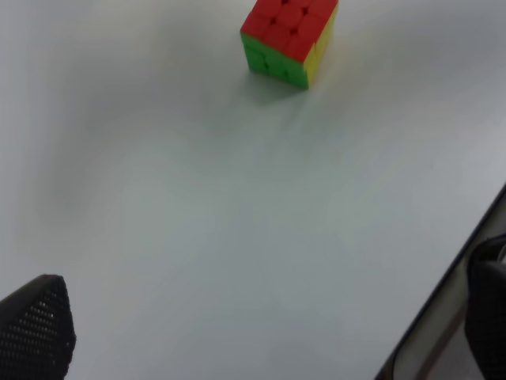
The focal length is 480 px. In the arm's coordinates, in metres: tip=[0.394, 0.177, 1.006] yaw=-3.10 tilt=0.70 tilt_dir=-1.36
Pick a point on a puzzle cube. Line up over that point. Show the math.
Puzzle cube: at (285, 33)
Spot straight below the gripper: (313, 318)
Offset right in the image ≈ -0.004 m
Offset up in the image ≈ 0.204 m
Image right, in the arm's axes = (cos(yaw), sin(yaw)) = (cos(-3.10), sin(-3.10)) = (-0.999, -0.042)
Image up, in the arm's axes = (-sin(yaw), cos(yaw)) = (0.042, -0.999)
Move = offset right × image right + offset up × image up = -0.004 × (-0.999, -0.042) + 0.204 × (0.042, -0.999) = (0.013, -0.204) m
New position = tip + move = (0.394, 0.177) + (0.013, -0.204) = (0.407, -0.027) m
Distance to move = √(0.013² + (-0.204)²) = 0.204 m
Lined up to begin with (within 0.02 m)? 0.204 ≥ 0.02, so no
